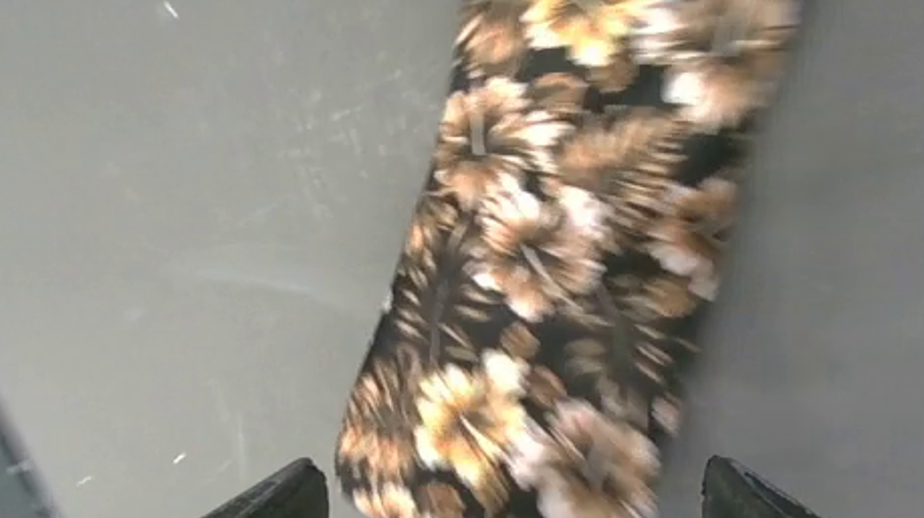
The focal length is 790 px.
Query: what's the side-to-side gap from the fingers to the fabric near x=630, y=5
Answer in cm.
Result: right 2.3 centimeters
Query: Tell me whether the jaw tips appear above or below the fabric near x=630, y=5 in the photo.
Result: below
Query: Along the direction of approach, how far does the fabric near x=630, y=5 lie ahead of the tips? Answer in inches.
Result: 2.9 inches
